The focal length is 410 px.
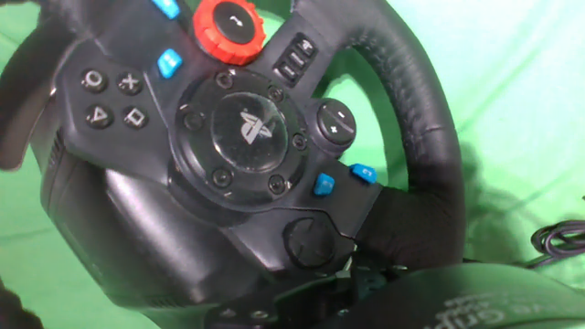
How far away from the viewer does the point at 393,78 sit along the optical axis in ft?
0.82

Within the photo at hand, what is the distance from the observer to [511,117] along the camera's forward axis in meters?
0.34

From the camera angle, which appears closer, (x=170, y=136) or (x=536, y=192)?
(x=170, y=136)

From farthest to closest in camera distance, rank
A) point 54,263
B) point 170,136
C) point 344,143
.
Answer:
point 54,263 > point 344,143 > point 170,136

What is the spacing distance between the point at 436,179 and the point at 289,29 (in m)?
0.12

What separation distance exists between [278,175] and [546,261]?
28.0cm

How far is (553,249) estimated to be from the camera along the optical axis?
34.4cm

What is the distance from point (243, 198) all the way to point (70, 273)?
33.2 centimetres

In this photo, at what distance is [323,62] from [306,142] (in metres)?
0.05

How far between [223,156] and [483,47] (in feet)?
0.82

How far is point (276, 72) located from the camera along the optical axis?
0.21 m

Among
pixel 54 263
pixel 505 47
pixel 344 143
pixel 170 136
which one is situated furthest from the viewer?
pixel 54 263

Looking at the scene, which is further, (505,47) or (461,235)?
(505,47)

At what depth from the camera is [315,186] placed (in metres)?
0.21

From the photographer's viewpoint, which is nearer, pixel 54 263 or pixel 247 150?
pixel 247 150

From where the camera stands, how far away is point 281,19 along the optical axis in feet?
1.10

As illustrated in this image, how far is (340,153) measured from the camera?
0.754 ft

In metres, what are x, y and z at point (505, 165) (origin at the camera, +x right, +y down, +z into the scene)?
(0.172, 0.000, 0.345)

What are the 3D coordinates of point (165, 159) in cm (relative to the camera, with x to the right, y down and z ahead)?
(-5.7, -0.3, 17.7)

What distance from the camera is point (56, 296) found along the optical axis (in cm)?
43.4

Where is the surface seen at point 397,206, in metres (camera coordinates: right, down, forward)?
(0.057, 0.024, 0.240)

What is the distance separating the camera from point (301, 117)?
8.40 inches

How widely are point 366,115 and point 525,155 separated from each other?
0.13m
